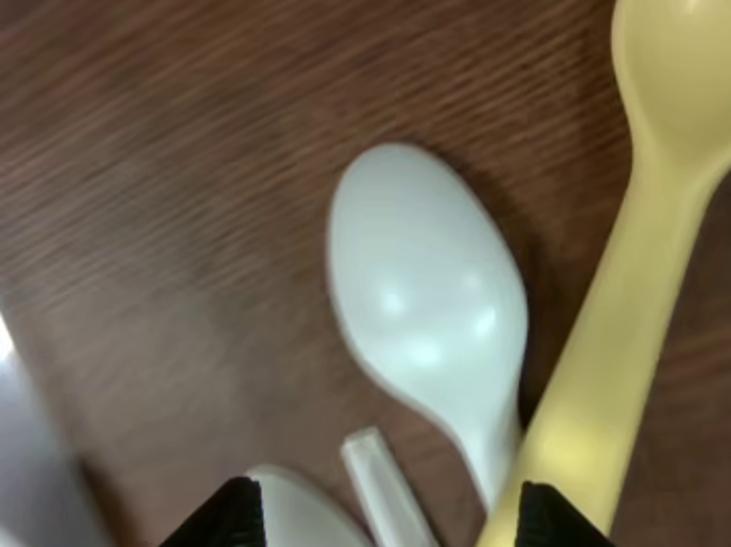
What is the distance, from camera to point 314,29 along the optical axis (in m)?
0.130

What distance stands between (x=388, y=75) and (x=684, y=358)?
7.6 cm

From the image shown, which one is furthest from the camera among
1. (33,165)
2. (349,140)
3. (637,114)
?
(33,165)

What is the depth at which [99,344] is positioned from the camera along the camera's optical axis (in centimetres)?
15.2

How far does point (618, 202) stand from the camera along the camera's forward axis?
0.389 ft

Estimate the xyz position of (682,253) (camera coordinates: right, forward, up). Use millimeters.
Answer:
(54, 111, 3)

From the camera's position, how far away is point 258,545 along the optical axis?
0.310 ft

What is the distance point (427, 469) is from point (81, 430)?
81 millimetres

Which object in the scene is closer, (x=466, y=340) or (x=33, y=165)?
(x=466, y=340)

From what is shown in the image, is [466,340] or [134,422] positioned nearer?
[466,340]

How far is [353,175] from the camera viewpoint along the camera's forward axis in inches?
5.07

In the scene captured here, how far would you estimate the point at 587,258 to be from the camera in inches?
4.77

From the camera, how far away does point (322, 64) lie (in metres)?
0.130

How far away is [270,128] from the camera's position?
0.442ft

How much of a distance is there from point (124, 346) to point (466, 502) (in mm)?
81

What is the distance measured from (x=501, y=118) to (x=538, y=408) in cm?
5.3

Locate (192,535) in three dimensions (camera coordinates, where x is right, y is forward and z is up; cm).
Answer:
(-1.9, 7.5, -2.9)

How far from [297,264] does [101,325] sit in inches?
1.94

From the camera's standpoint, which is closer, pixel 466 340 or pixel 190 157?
pixel 466 340

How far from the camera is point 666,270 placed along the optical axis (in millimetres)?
110

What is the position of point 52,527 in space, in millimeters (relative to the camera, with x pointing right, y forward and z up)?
(-75, 162, -61)

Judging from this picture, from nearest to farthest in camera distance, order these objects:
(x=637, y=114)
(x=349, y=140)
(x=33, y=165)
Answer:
(x=637, y=114)
(x=349, y=140)
(x=33, y=165)
